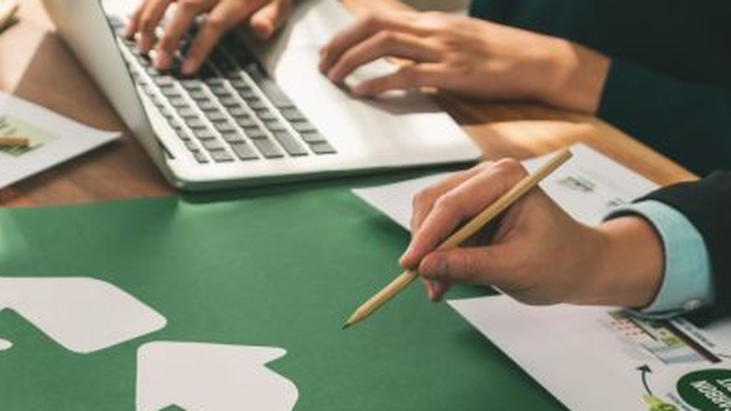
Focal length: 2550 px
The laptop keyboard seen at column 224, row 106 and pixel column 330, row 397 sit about 0.42 m from each other.
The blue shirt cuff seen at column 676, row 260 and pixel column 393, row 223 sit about 0.20 m from each other.
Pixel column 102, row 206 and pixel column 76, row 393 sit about 0.26 m from each other.
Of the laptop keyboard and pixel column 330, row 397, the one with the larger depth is the laptop keyboard.
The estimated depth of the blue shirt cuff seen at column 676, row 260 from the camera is 1.70 m.
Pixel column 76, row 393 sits 1.57 m from the camera.
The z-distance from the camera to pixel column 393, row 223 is 1.80 m.
